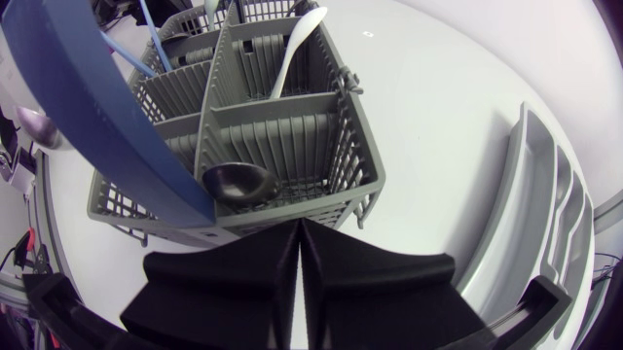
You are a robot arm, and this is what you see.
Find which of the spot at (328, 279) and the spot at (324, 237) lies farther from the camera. the spot at (324, 237)
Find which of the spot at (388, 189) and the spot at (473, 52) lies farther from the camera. the spot at (473, 52)
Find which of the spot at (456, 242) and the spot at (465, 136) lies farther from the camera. the spot at (465, 136)
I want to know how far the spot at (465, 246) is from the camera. 169 mm
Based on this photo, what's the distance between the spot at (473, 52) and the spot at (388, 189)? 431 mm
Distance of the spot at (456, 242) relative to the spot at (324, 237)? 189 mm
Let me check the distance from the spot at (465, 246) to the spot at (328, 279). 216 mm
